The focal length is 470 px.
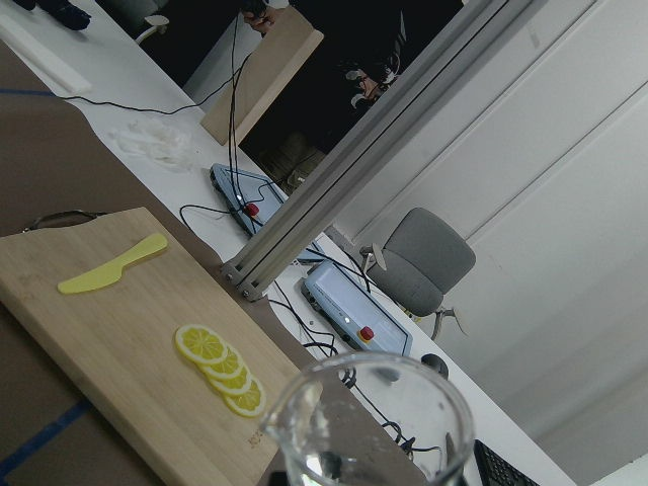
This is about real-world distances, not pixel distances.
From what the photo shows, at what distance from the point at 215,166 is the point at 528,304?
1987 millimetres

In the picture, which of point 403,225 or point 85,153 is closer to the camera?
point 85,153

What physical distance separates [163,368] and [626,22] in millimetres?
2420

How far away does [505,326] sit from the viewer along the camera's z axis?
2544 mm

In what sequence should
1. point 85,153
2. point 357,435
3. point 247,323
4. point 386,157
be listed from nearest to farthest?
1. point 357,435
2. point 386,157
3. point 247,323
4. point 85,153

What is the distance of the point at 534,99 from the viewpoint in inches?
87.21

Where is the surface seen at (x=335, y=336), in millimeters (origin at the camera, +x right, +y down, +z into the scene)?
(22, 198, 975)

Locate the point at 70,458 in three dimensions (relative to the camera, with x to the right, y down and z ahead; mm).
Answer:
(-194, 166, 356)

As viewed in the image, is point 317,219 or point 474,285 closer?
point 317,219

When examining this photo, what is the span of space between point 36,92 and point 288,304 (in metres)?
0.551

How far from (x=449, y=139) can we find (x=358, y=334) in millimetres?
1647

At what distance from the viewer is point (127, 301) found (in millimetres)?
482

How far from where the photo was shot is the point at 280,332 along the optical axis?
0.652 metres

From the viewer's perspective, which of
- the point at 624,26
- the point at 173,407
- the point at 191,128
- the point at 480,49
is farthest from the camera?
the point at 624,26

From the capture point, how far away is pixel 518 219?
2.374 metres

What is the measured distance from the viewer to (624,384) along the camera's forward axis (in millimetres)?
2179

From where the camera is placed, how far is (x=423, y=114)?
0.538 m

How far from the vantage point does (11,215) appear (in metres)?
0.481

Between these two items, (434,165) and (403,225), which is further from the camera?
(434,165)

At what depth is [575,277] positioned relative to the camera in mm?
2383

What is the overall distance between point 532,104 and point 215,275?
2.070m

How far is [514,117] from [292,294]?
69.29 inches

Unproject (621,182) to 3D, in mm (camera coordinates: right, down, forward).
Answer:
(1405, -279, 2217)
